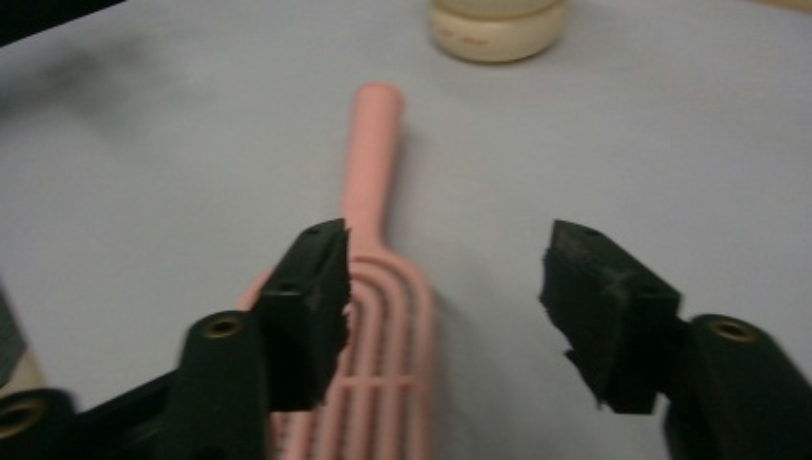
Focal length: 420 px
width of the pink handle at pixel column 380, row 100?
2.3 centimetres
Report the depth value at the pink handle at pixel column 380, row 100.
22.5 centimetres
